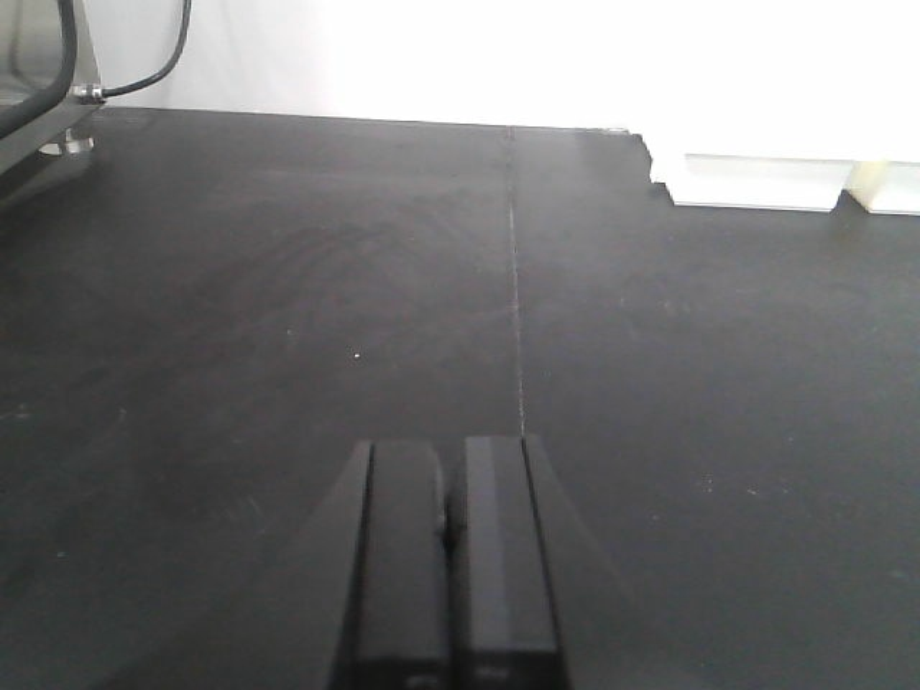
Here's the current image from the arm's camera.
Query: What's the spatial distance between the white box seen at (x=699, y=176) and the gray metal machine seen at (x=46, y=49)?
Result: Around 587 millimeters.
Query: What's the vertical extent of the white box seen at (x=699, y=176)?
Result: Around 44 millimeters.
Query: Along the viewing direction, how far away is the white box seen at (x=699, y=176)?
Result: Around 584 millimeters.
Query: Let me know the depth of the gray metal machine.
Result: Around 647 millimeters.
